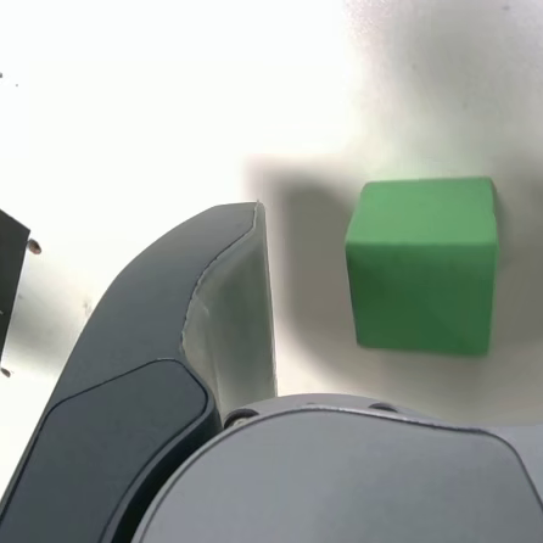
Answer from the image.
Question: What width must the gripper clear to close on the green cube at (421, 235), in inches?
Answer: Width-wise, the green cube at (421, 235) comes in at 1.5 in.

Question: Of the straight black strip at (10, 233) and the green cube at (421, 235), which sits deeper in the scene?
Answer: From the camera's viewpoint, the farther of the straight black strip at (10, 233) and the green cube at (421, 235) is the straight black strip.

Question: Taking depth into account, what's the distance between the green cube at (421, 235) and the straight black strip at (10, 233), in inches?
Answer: The distance separating the green cube at (421, 235) and the straight black strip at (10, 233) is roughly 8.1 in.

